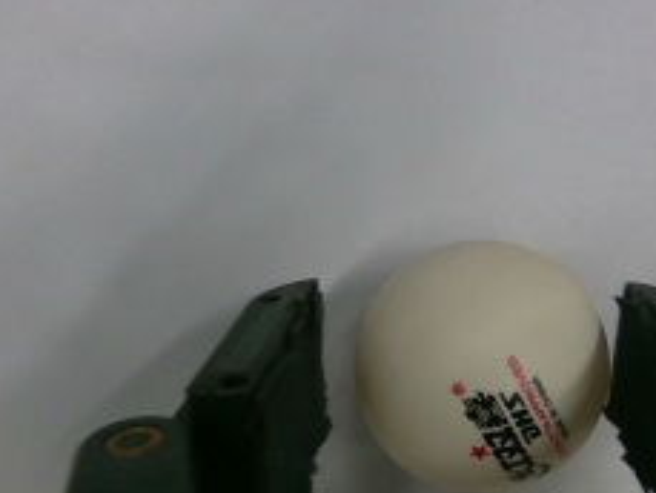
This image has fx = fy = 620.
**Tell me the distance between the camera and the white table tennis ball. Report lengths in inches. Answer in a sentence.**
From the viewpoint of this photo, the white table tennis ball is 3.2 inches away.

**To pick up the white table tennis ball, how wide is it across (inches)? Answer in a sentence.**
From the image, the width of the white table tennis ball is estimated at 1.4 inches.

